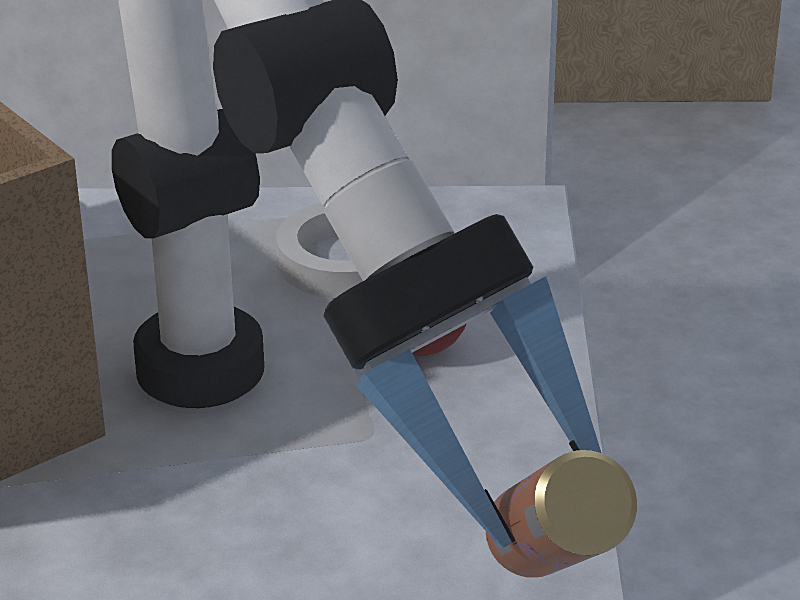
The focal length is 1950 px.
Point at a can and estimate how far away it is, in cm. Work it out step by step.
Location: (565, 514)
Edges: (538, 470), (583, 560)
Apparent size = √((583 − 538)² + (560 − 470)²) = 101 px
Actual size ≈ 5.1 cm
Depth = focal length × actual size ÷ apparent size = 1950 × 5.1 ÷ 101 = 98.5 cm
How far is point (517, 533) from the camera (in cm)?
102.5
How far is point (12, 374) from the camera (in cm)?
128.1
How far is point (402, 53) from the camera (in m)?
1.957
